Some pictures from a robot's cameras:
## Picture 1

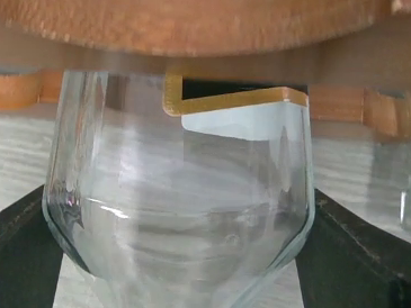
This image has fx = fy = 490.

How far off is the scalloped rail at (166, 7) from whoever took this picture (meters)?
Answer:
0.092
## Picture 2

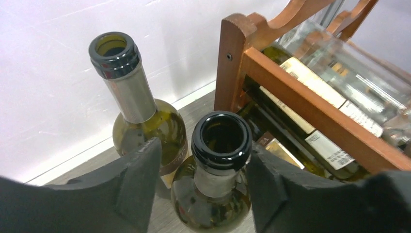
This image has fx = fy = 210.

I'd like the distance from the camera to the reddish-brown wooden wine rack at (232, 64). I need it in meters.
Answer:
0.203
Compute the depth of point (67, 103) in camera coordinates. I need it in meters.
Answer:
0.310
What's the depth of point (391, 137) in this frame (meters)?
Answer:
0.256
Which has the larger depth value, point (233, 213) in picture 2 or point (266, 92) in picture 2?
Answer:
point (266, 92) in picture 2
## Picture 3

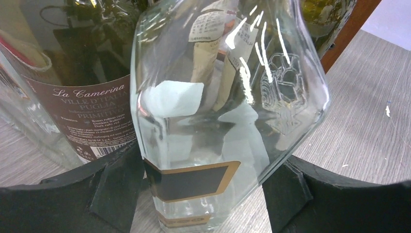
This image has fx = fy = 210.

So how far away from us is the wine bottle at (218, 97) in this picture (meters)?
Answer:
0.068
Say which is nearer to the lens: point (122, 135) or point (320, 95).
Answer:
point (320, 95)
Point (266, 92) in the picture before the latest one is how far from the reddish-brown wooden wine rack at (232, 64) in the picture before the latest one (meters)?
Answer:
0.067
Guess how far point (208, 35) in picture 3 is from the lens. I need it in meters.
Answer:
0.071
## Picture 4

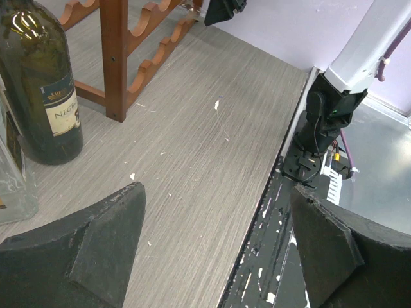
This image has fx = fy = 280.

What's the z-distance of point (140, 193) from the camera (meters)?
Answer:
0.145
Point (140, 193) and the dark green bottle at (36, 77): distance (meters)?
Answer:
0.223
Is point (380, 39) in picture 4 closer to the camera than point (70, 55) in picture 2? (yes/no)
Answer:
No.
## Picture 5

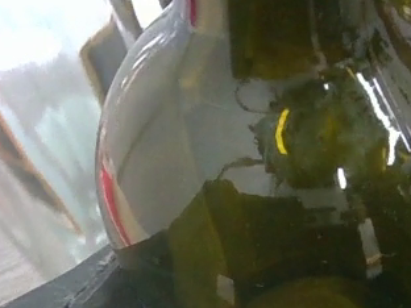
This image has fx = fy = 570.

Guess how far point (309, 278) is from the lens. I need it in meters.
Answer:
0.087
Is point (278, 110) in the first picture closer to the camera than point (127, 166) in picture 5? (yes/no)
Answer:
No.
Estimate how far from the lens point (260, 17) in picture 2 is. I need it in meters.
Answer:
0.183
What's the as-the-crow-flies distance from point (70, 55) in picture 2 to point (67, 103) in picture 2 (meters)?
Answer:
0.082
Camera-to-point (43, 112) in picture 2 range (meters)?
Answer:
0.297
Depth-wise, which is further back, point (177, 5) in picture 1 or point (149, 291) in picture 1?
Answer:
point (149, 291) in picture 1
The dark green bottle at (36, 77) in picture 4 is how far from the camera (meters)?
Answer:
0.290
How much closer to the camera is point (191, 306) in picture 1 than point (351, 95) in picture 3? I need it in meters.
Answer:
0.251
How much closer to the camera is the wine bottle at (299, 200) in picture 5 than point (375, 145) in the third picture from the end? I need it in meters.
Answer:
0.228
